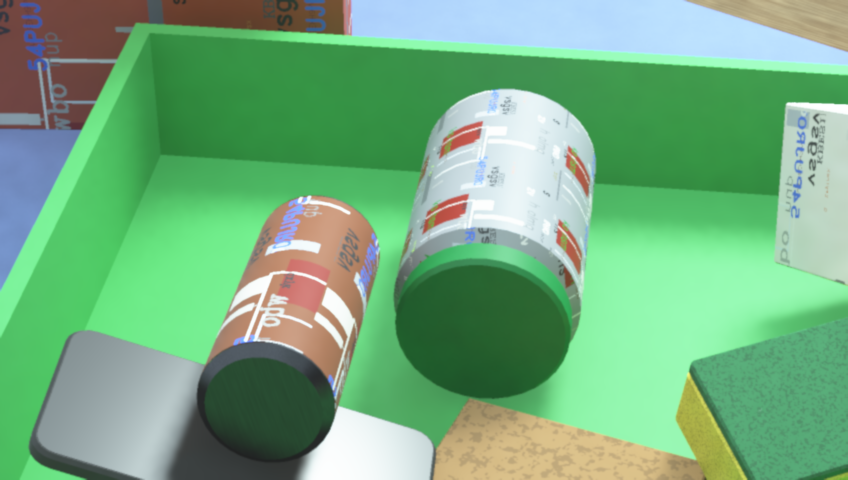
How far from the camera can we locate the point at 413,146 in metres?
1.013

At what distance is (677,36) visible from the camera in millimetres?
1143

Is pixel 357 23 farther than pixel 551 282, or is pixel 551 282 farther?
pixel 357 23

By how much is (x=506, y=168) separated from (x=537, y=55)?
4.62 inches

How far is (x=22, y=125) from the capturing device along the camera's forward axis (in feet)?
3.477

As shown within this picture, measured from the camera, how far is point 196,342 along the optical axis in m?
0.906

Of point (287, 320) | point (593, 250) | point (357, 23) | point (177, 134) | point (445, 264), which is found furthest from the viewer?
point (357, 23)

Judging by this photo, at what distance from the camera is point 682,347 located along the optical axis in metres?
0.902

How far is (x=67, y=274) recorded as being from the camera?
0.879 m

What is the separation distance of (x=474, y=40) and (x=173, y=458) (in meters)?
0.452

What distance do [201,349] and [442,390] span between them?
11.3 centimetres

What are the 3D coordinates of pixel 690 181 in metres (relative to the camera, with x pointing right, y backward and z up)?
(0.134, -1.004, 0.029)

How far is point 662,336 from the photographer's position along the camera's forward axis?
0.908 metres

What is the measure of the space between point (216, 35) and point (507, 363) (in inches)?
9.86

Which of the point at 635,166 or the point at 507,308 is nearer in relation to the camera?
the point at 507,308

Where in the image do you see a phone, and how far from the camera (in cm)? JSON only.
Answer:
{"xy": [166, 436], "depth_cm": 75.9}

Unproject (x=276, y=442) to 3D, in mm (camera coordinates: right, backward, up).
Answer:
(-56, -754, -76)

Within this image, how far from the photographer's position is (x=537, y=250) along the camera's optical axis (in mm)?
838
